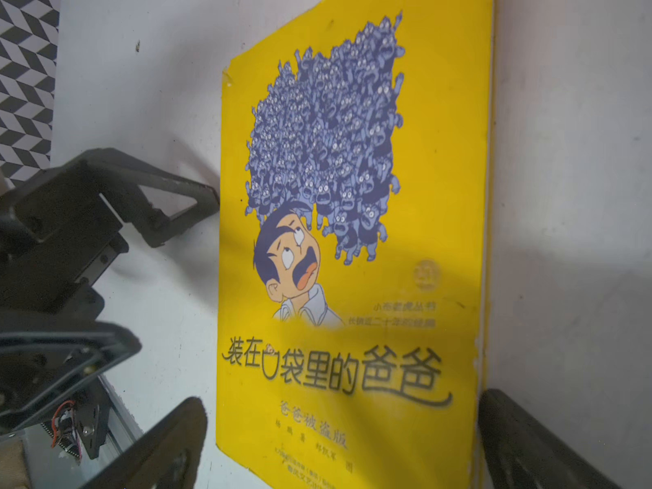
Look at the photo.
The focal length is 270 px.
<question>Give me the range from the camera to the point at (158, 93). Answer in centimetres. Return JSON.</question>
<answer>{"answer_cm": 23.8}</answer>
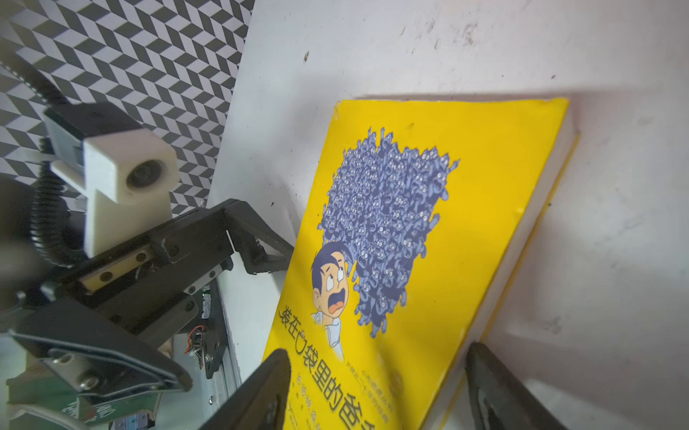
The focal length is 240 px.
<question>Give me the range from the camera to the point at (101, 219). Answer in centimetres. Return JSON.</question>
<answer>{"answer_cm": 14.3}</answer>
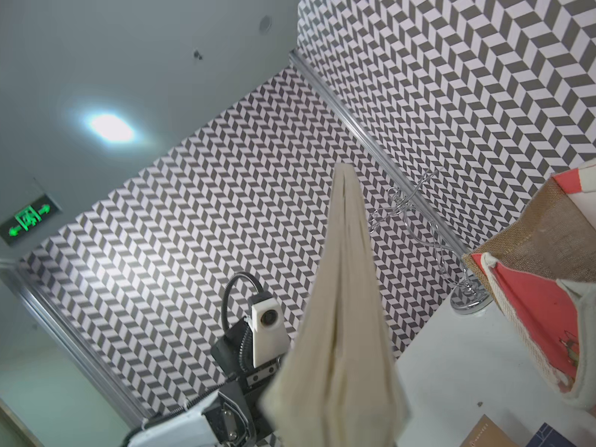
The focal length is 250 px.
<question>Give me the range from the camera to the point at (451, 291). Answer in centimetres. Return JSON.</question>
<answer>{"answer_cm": 75.5}</answer>
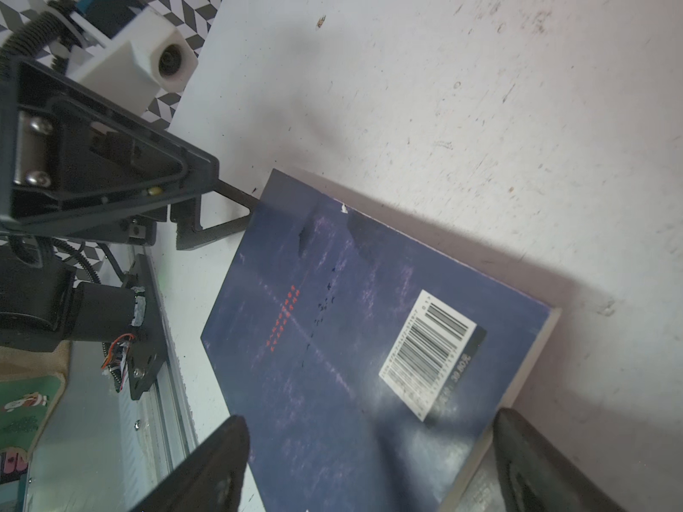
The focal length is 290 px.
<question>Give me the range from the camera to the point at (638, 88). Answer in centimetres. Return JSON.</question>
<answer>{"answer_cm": 10.3}</answer>
